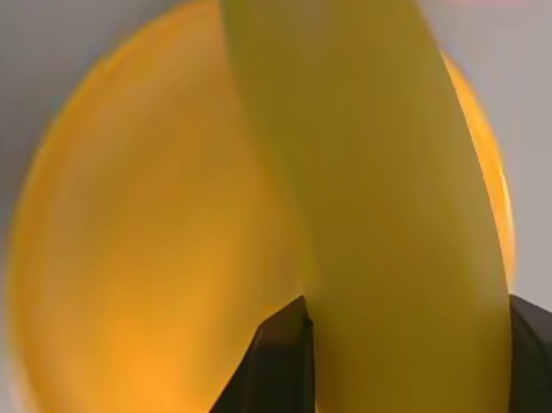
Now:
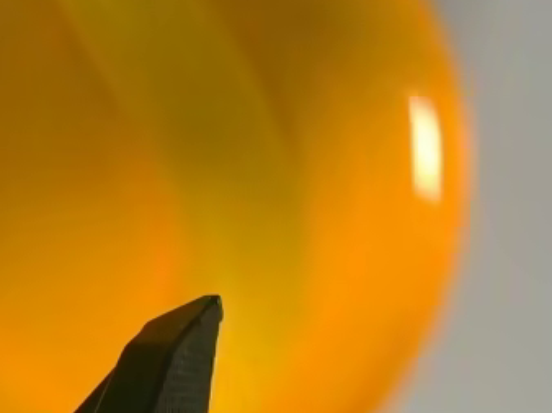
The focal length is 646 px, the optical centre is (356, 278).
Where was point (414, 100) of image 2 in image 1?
hidden
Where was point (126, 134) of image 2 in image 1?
[244, 208]
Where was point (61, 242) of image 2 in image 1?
[192, 295]
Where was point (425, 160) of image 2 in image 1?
hidden
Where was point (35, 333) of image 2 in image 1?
[169, 371]
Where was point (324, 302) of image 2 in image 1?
hidden
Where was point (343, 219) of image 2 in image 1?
hidden
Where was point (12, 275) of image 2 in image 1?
[155, 321]
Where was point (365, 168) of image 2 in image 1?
hidden
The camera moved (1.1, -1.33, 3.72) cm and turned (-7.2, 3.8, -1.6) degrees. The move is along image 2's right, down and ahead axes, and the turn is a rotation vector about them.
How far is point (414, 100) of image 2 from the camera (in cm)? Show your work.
In image 1: hidden, so can't triangulate
Depth ≈ 21.8 cm
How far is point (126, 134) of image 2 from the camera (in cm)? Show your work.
In image 1: (244, 208)
Lens distortion: small
With the camera's turn undone = (244, 208) rotated by (7.2, -3.8, 1.6) degrees = (199, 119)
Shift in x = 199 - 126 = 73 px
Pixels from centre = 199 - 356 = -157 px
Depth = (focal length · move right - pixels from centre · move ahead) / shift = (646 · 1.1 - (-157) · 3.72) / 73 = (710.6 - (-584.04)) / 73 = 1294.64 / 73 = 17.7 cm
